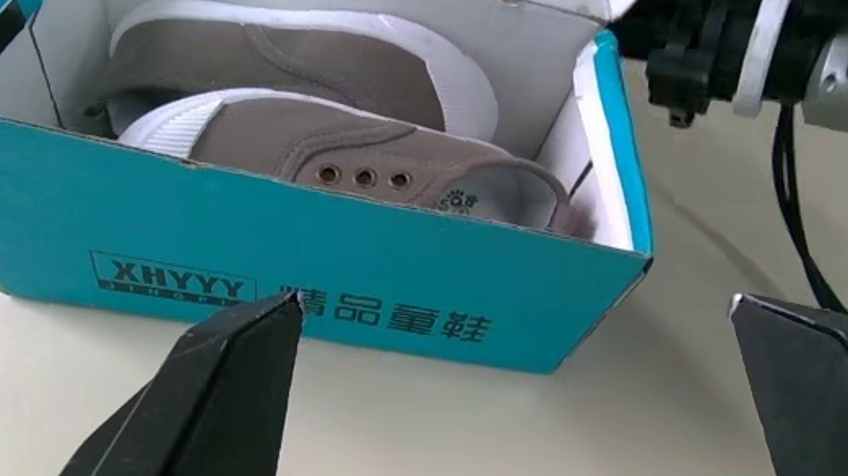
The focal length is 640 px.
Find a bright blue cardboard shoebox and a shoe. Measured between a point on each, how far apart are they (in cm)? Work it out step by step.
Bright blue cardboard shoebox: pixel (70, 216), depth ≈ 17.8 cm
Shoe: pixel (380, 64), depth ≈ 23.8 cm
Gap in the image plane ≈ 10.1 cm
Depth gap = 23.8 − 17.8 = 6.0 cm
Total distance = √(gap in the image plane² + depth gap²) = √(10.1² + 6.0²) = 11.7 cm
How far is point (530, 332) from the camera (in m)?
0.221
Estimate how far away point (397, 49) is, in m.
0.238
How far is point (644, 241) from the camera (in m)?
0.195
